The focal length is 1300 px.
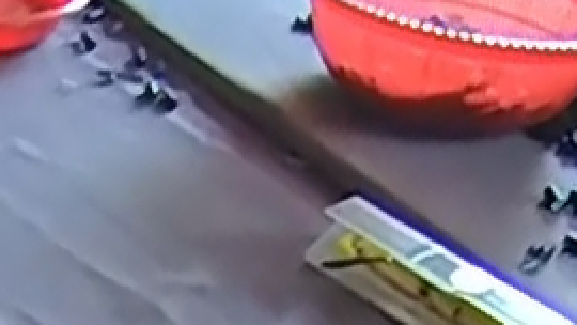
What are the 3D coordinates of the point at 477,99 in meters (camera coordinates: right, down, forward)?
(0.130, -0.043, 0.906)

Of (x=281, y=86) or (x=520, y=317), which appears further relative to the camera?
(x=281, y=86)

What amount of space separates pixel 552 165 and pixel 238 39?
27.2cm

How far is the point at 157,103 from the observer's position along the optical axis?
0.94m

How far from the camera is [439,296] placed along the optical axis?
2.332 feet

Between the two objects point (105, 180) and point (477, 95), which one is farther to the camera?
point (477, 95)

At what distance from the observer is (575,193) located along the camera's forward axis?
853mm

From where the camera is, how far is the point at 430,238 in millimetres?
735

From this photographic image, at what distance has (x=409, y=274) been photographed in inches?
28.34

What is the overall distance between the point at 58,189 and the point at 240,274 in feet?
0.45

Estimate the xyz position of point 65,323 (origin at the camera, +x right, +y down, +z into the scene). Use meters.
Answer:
(-0.115, 0.083, 0.659)

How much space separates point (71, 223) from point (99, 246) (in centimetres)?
3.2

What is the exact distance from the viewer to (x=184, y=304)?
27.13 inches

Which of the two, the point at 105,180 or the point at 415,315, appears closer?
the point at 415,315

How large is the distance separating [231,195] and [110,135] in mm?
107

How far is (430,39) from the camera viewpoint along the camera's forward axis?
0.86 m

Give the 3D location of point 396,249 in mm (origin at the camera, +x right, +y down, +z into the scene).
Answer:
(60, 48, 732)

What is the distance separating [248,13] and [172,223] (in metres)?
0.37

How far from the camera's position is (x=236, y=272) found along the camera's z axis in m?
0.72

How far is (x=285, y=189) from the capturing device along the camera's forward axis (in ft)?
2.75

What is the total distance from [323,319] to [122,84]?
1.054 feet

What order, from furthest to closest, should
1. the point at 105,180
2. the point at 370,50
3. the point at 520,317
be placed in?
the point at 370,50, the point at 105,180, the point at 520,317

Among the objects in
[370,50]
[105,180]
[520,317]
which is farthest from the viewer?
[370,50]
